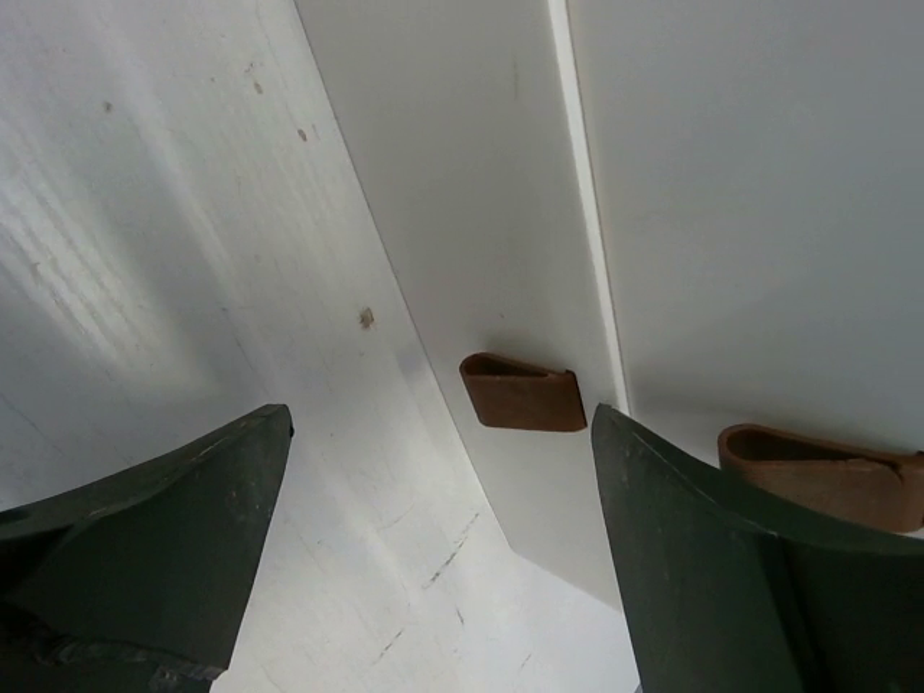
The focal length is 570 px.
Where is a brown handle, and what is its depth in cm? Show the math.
Location: (523, 394)
Opposite edges: (466, 388), (580, 397)
Apparent size = sqrt((580 - 466)^2 + (397 - 388)^2) = 114 px
Physical size ≈ 3.3 cm
Distance = focal length * physical size / apparent size = 570 * 3.3 / 114 = 16.5 cm
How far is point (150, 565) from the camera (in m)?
0.085
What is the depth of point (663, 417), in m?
0.137
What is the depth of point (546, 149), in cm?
11.4
